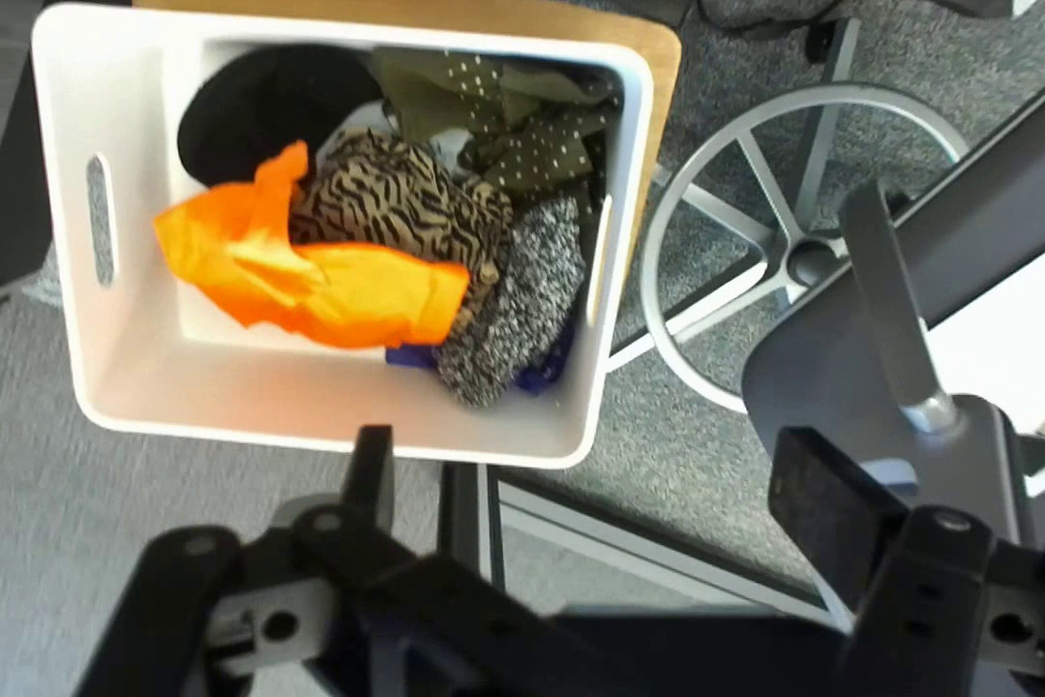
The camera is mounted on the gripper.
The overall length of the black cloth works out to 16.1 cm.
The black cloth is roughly 7.3 cm across.
